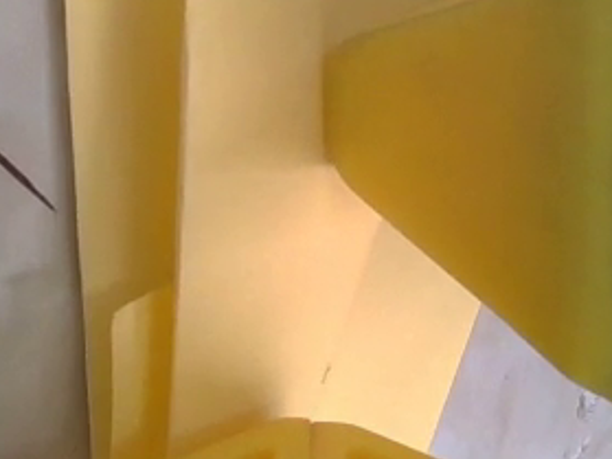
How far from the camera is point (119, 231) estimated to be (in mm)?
90

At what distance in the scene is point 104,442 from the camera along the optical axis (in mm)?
90

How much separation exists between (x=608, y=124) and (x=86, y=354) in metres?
0.059

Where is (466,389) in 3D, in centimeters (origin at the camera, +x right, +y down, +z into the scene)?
(2.7, 2.7, 14.9)

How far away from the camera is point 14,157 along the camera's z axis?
81mm

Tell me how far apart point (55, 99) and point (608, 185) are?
2.13 inches

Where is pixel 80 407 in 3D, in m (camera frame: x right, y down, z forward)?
(-0.023, 0.018, 0.090)

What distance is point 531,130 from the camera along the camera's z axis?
0.060 metres

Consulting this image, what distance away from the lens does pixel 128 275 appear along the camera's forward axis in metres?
0.091

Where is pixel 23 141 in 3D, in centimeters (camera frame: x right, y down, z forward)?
(-2.7, -0.8, 8.2)

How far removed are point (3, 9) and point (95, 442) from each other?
0.044 metres

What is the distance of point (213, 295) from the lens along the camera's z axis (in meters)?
0.092

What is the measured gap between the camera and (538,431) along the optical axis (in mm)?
171

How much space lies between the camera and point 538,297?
6.4 cm

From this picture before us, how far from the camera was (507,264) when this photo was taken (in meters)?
0.067
